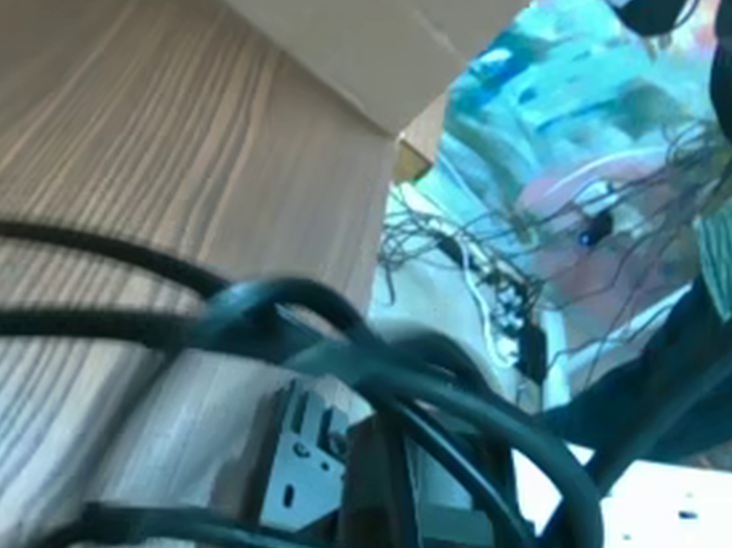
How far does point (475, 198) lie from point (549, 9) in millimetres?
561

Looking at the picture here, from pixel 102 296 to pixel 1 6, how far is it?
0.249 meters

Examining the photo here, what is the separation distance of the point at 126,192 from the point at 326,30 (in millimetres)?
338

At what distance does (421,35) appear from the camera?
834 millimetres

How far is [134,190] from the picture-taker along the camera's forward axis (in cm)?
58.1

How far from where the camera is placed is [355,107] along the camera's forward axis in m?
0.876

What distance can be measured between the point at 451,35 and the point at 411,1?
1.94 inches

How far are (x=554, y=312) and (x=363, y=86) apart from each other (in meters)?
1.994

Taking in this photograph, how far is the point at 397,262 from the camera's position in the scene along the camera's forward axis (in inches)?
95.10

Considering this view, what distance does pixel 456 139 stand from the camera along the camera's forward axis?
8.688ft

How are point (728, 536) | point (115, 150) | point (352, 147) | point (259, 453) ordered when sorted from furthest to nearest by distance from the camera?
point (352, 147), point (115, 150), point (259, 453), point (728, 536)

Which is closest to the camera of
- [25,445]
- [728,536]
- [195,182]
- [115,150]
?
[728,536]

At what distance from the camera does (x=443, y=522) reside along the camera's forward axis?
0.344m

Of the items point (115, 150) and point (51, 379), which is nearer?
point (51, 379)

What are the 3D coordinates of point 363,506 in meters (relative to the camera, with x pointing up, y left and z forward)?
(-0.096, 0.002, 0.356)

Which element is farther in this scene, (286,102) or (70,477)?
(286,102)

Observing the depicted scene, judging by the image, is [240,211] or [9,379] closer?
[9,379]

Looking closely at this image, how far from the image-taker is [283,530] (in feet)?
1.522

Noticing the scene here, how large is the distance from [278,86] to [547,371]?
1946mm

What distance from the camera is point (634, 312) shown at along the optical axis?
2.596 metres

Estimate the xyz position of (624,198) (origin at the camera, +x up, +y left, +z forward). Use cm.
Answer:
(20.6, -69.3, 259.0)

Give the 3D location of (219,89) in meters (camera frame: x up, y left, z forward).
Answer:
(0.157, 0.125, 0.728)

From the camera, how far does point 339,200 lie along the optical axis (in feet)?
2.483
